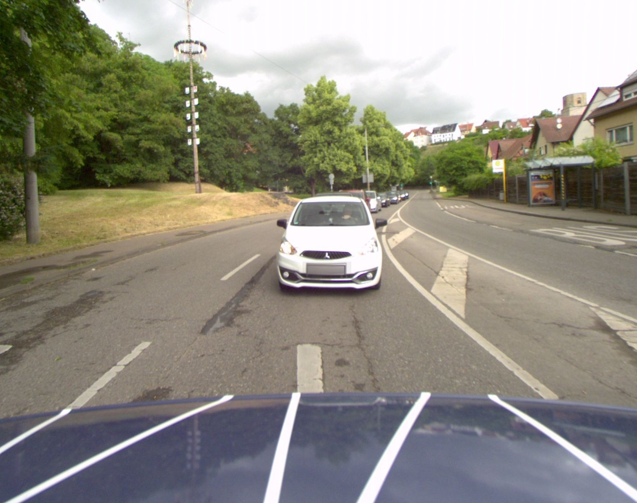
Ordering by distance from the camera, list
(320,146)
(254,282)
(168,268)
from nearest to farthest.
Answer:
(254,282) < (168,268) < (320,146)

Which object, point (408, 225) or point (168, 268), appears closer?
point (168, 268)

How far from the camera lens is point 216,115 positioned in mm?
46417

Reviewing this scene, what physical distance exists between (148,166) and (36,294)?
1397 inches

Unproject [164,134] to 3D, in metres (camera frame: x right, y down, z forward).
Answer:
(-18.21, -13.68, 42.73)

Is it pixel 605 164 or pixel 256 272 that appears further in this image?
pixel 605 164

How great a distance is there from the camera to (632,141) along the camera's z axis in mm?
28289

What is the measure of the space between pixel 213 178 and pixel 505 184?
1434 inches

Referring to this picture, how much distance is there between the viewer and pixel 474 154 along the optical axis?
48186 mm

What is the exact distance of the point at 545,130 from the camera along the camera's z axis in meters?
49.3

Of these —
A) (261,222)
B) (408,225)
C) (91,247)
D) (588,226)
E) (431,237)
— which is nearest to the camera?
(91,247)

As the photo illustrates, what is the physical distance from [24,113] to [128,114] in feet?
96.7

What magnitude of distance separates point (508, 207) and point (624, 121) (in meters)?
13.2

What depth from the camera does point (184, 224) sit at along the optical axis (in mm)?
17417

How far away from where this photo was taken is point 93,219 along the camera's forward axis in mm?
16086

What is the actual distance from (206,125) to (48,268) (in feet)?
136

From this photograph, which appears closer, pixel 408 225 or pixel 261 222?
pixel 408 225

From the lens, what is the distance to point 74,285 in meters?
7.39

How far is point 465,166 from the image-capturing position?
157 feet

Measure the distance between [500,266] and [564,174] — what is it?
18396 mm

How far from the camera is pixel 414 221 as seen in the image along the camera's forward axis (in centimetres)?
1956

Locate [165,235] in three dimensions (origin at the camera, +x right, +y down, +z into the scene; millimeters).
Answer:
(-6048, -632, 14727)

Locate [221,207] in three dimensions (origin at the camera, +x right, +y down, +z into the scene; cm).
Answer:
(-654, -296, 2501)
